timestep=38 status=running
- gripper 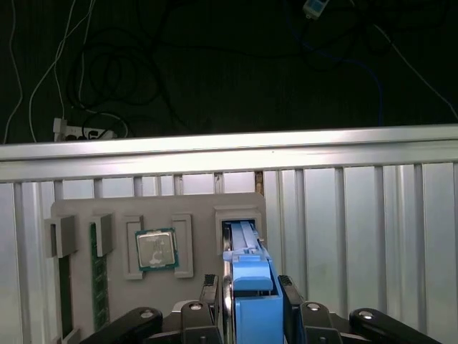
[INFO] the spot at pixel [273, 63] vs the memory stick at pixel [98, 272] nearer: The memory stick at pixel [98, 272].
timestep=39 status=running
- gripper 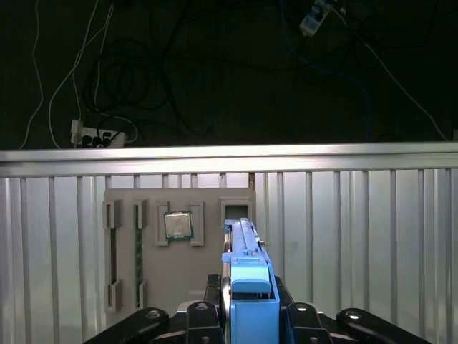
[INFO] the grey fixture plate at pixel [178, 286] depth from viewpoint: 38.5 centimetres.
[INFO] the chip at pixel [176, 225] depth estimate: 37.2 centimetres.
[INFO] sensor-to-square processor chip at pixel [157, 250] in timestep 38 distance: 26.0 centimetres.
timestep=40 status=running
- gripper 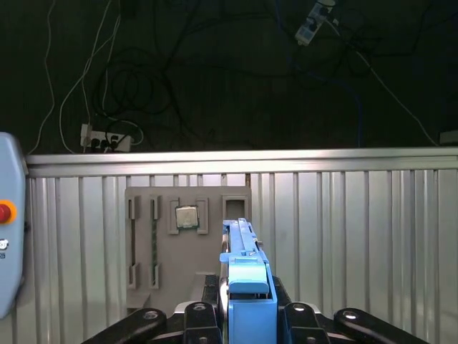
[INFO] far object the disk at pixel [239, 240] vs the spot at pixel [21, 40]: The spot at pixel [21, 40].
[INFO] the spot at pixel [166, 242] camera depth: 46.0 centimetres.
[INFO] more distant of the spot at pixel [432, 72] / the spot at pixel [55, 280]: The spot at pixel [432, 72].
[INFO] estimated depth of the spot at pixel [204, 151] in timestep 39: 39.1 centimetres.
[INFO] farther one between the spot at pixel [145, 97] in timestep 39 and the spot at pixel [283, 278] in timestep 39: The spot at pixel [145, 97] in timestep 39.
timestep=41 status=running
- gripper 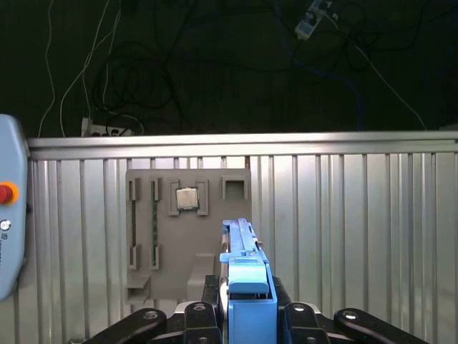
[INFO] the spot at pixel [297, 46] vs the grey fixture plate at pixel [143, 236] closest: The grey fixture plate at pixel [143, 236].
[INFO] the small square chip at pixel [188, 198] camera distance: 45.5 centimetres.
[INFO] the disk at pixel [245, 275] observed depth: 12.8 centimetres.
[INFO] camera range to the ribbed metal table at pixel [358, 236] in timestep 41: 47.8 centimetres.
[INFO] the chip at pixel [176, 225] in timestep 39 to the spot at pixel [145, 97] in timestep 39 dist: 98.2 centimetres.
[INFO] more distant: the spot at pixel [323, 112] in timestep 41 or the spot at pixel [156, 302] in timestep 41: The spot at pixel [323, 112] in timestep 41.
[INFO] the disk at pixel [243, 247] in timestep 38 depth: 17.3 centimetres.
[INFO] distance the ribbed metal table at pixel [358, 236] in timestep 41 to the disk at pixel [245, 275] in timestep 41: 41.3 centimetres.
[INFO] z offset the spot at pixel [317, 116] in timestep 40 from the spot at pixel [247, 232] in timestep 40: 111.8 centimetres.
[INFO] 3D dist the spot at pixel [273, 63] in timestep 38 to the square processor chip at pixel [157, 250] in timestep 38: 101.2 centimetres.
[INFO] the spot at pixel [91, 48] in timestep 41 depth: 130.4 centimetres.
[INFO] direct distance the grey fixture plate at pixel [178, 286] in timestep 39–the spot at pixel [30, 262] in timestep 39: 21.2 centimetres.
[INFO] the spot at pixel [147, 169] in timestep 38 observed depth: 27.9 centimetres.
